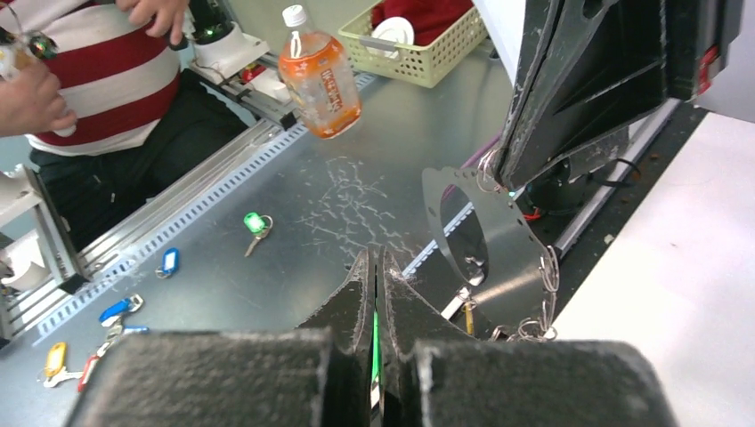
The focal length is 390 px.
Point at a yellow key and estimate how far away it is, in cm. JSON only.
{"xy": [56, 356], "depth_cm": 50.4}
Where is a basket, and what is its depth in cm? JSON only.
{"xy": [423, 64], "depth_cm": 63.9}
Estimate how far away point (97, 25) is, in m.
0.666
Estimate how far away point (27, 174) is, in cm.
72.8
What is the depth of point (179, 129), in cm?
81.9
